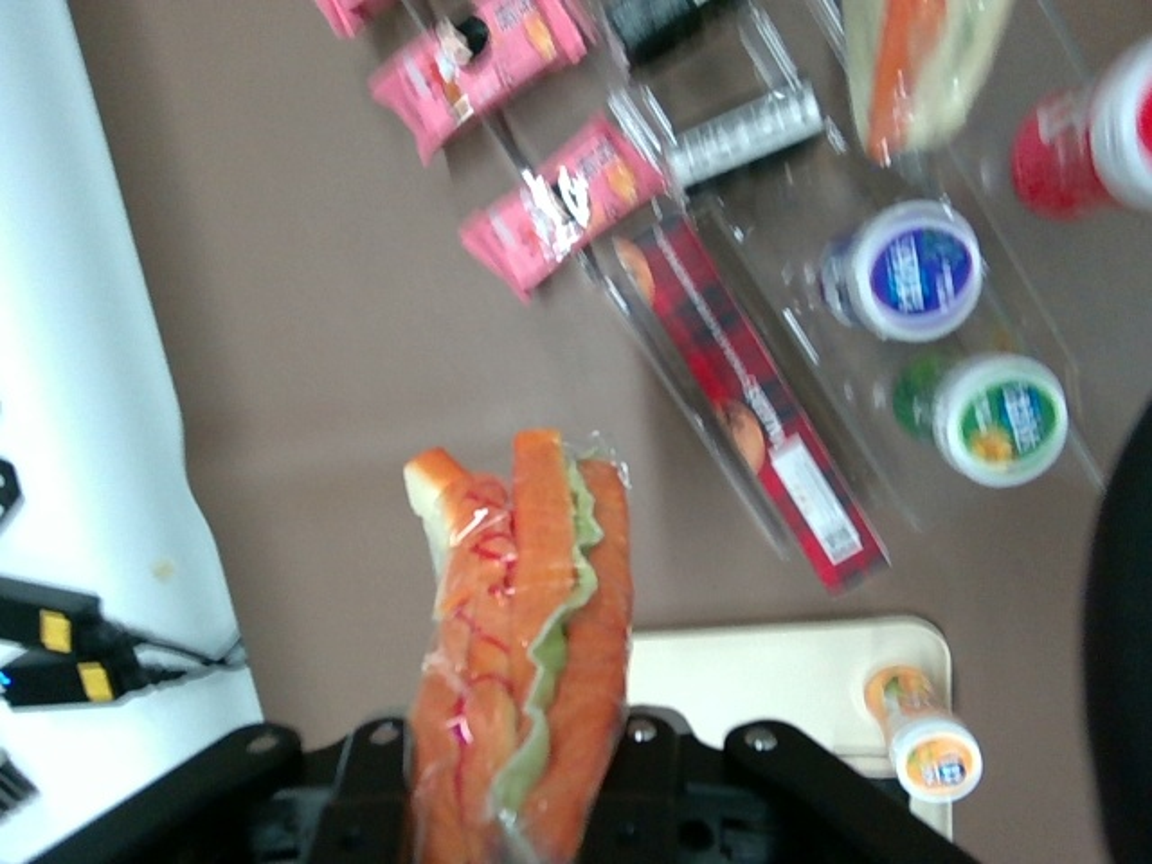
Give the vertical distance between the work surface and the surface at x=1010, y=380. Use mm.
170 mm.

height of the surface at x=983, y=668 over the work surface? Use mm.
0 mm.

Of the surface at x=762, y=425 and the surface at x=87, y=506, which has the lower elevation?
The surface at x=87, y=506.

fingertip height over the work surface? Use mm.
363 mm.

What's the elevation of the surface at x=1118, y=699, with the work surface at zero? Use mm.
363 mm.

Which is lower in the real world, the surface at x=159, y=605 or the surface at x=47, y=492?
The surface at x=159, y=605.

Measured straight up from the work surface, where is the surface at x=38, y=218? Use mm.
23 mm.

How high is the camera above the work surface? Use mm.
501 mm.

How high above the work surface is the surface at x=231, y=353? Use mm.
0 mm.

